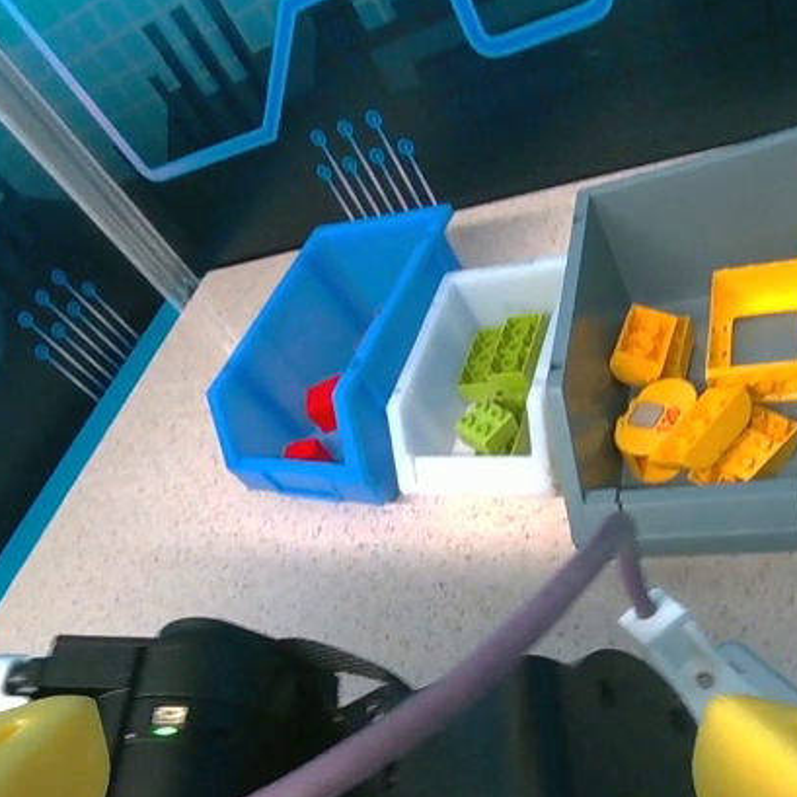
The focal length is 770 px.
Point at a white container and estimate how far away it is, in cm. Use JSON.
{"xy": [482, 297], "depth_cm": 61.3}
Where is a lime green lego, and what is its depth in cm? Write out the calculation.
Position in the image: (486, 427)
Endpoints: (458, 427), (517, 427)
Apparent size = 517 - 458 = 59 px
Actual size ≈ 4.2 cm
Depth = focal length * actual size / apparent size = 770 * 4.2 / 59 = 54.8 cm
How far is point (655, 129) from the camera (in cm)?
68.5
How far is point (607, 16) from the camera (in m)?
0.625
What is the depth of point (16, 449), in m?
0.901
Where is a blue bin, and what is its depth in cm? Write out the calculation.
Position in the image: (347, 310)
Endpoints: (289, 494), (363, 221)
Apparent size = sqrt((363 - 289)^2 + (494 - 221)^2) = 283 px
Actual size ≈ 25.0 cm
Depth = focal length * actual size / apparent size = 770 * 25.0 / 283 = 68.0 cm
